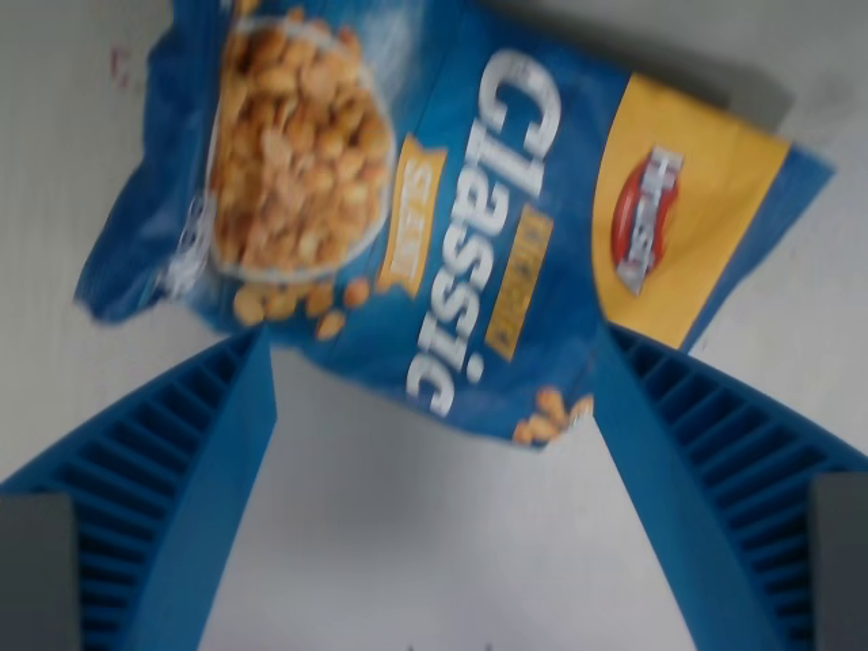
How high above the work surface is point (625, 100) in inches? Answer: It's 1 inch up.
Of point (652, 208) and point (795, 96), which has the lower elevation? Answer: It's point (795, 96).
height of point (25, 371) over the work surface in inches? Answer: It's 0 inches up.
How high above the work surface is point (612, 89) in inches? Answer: Its height is 1 inch.
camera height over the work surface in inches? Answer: The camera is at 12 inches.
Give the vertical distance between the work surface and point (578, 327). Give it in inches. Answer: Its height is 1 inch.
